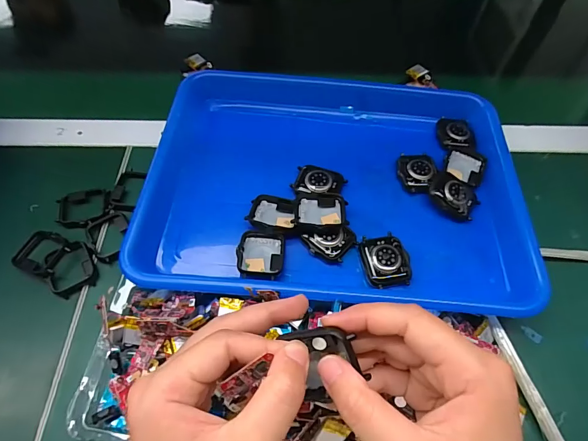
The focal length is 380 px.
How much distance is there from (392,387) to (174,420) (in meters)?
0.113

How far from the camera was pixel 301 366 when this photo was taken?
0.173m

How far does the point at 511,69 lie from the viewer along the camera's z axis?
1614mm

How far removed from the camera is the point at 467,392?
0.519 ft

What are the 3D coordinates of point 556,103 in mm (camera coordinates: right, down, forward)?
(1059, -470, 1519)

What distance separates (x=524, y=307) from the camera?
0.901 feet

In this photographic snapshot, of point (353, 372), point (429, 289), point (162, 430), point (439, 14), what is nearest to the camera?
point (162, 430)

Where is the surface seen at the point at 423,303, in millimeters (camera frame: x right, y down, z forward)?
(100, 64, 290)

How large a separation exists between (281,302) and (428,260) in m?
0.162

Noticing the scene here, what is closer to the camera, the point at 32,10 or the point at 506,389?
the point at 506,389

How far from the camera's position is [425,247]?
0.323m

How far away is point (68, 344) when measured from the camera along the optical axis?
0.291 m

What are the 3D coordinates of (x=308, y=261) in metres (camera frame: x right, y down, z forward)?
(0.012, 0.034, 0.309)

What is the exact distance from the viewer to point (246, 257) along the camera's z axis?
308mm

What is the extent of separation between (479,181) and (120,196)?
0.342 metres

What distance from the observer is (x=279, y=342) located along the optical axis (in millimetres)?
182

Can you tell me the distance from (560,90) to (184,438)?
1837 mm

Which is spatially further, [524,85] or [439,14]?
[439,14]

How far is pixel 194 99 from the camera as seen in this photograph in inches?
15.01

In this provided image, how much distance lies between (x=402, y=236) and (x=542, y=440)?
6.78 inches

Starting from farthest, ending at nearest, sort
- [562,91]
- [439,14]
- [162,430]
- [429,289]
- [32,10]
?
[439,14] → [562,91] → [32,10] → [429,289] → [162,430]

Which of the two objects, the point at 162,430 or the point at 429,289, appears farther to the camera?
the point at 429,289

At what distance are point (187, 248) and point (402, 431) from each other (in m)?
0.216
